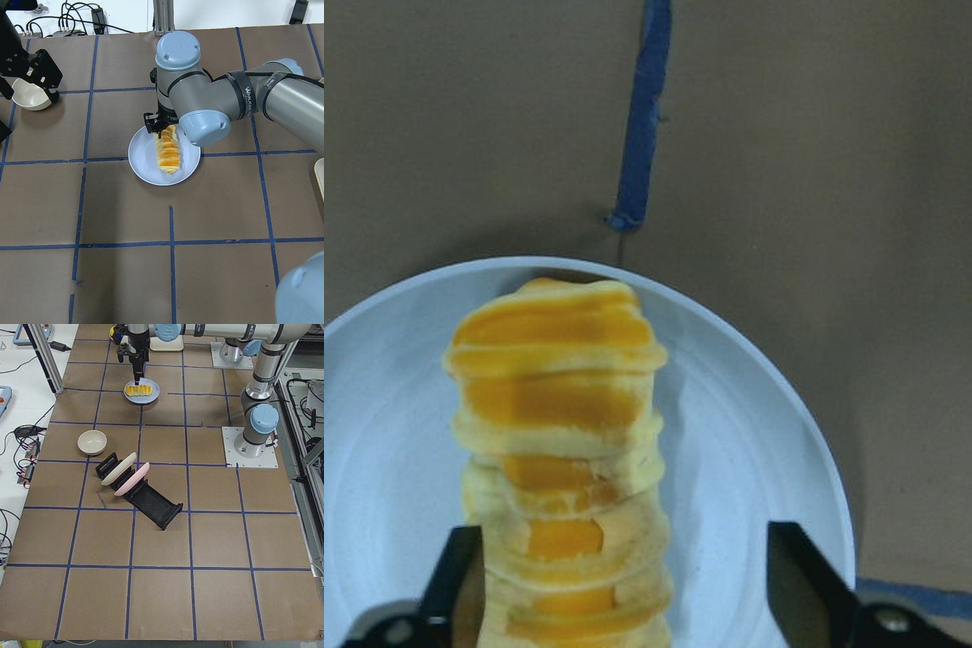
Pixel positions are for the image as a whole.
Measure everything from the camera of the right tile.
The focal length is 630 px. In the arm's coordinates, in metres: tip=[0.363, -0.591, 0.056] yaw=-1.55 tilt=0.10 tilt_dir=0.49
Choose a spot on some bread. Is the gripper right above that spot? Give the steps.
Bread: at (553, 403)
Going straight down, the gripper lands at: (621, 527)
Offset right in the picture ≈ -0.017 m
Offset up in the picture ≈ 0.036 m
Picture right, in the arm's axes = (cos(yaw), sin(yaw)) = (cos(-1.55), sin(-1.55)) = (0.021, -1.000)
Picture up, in the arm's axes = (-sin(yaw), cos(yaw)) = (1.000, 0.021)
Move = offset right · picture right + offset up · picture up = -0.017 · (0.021, -1.000) + 0.036 · (1.000, 0.021) = (0.036, 0.018) m
Target = tip + move = (0.363, -0.591) + (0.036, 0.018) = (0.399, -0.573) m
Distance to move = √(0.036² + 0.018²) = 0.040 m
Lined up (within 0.02 m)? 0.040 ≥ 0.02, so no
